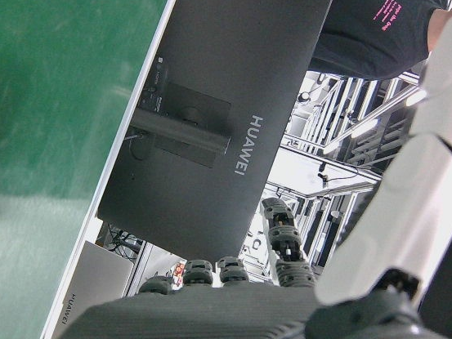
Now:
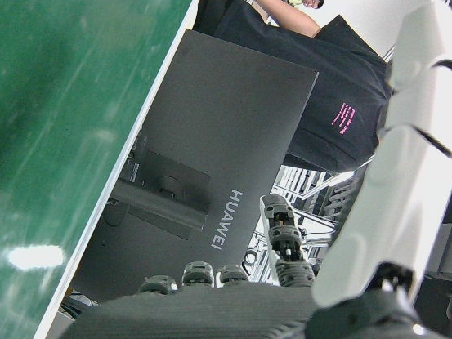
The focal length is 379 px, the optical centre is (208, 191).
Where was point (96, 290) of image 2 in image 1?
[129, 224]
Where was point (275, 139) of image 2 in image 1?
[294, 61]
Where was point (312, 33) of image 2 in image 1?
out of view
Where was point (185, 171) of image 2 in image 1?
[206, 100]
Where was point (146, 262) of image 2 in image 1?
[174, 192]
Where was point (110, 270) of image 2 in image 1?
[141, 202]
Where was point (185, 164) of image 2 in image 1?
[205, 94]
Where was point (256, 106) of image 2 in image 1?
[273, 29]
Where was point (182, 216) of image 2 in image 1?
[206, 142]
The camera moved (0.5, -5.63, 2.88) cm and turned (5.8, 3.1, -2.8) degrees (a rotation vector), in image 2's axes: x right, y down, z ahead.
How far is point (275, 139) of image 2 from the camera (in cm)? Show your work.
Match in image 1: (294, 61)
Lens distortion: small
Without the rotation = (294, 61) rotated by (-5.8, -3.1, 2.8) degrees = (276, 107)
Shift in y = 107 − 139 = -32 px
Pixels from centre = 107 − 191 = -84 px
Depth = (focal length × move down − pixels from centre × move ahead) ÷ shift = (379 × (-5.63) − (-84) × 2.88) ÷ (-32) = (-2133.77 − (-241.92)) ÷ (-32) = -1891.85 ÷ (-32) = 59.1 cm
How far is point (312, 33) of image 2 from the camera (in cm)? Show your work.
Match in image 1: out of view, so can't triangulate
Estimated depth ≈ 142.4 cm
